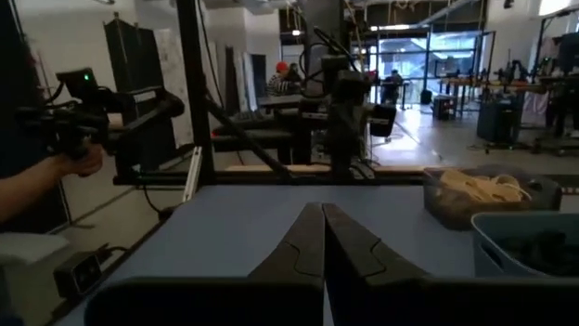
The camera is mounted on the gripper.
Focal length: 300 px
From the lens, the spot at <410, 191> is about 27.9 in away.
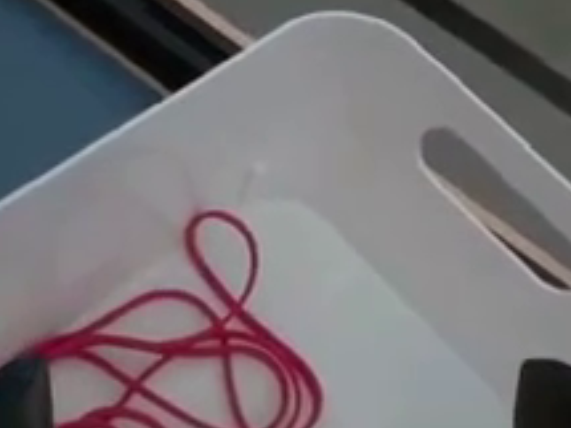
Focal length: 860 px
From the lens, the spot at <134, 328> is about 10.0 in away.
